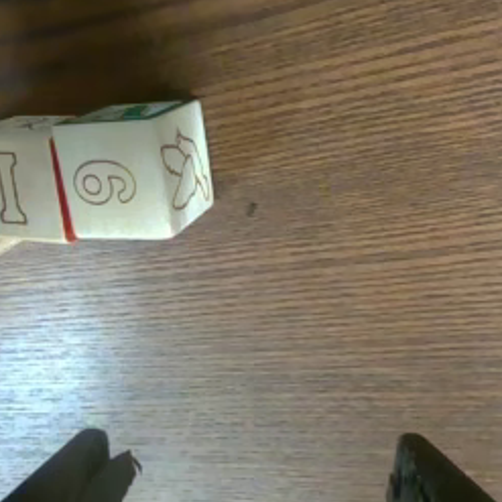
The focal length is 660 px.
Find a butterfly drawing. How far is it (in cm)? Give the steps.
Location: (183, 163)
Edge pixels: (177, 135), (192, 198)
Apparent size = √((192 - 177)² + (198 - 135)²) = 65 px
True size ≈ 1.7 cm
Depth = focal length · true size / apparent size = 660 · 1.7 / 65 = 17.3 cm
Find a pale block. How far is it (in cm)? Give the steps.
Location: (129, 147)
Edge pixels: (64, 182), (209, 163)
Apparent size = √((209 - 64)² + (182 - 163)²) = 146 px
True size ≈ 3.8 cm
Depth = focal length · true size / apparent size = 660 · 3.8 / 146 = 17.2 cm
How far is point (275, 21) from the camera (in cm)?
16.8
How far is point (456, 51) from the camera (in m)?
0.156
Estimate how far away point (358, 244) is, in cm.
18.1
